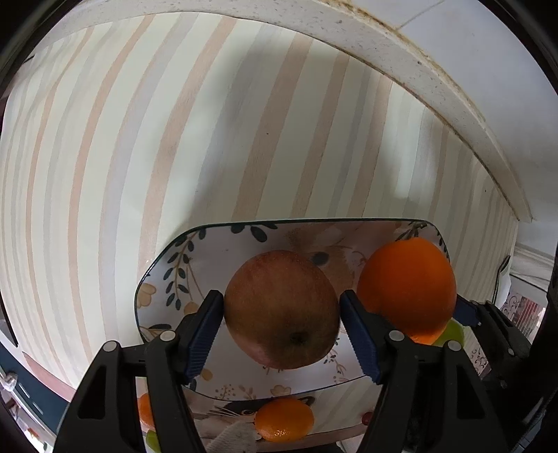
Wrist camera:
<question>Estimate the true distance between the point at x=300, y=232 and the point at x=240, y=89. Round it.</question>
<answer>11 cm</answer>
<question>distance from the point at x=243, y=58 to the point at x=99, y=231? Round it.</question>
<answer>17 cm</answer>
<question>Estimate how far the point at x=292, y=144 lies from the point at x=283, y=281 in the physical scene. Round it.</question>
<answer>9 cm</answer>
